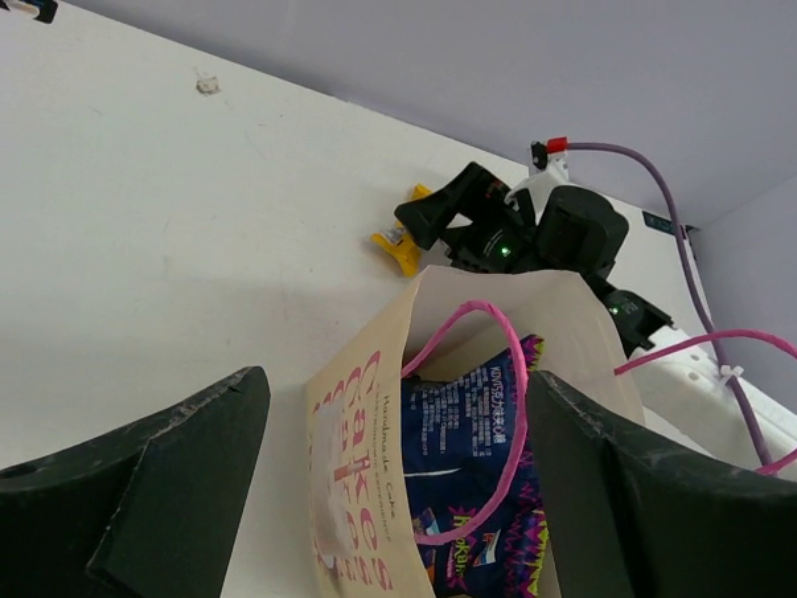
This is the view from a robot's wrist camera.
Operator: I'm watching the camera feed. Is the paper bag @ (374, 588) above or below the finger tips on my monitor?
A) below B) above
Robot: A
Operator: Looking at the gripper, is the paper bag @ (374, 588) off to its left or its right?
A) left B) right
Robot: A
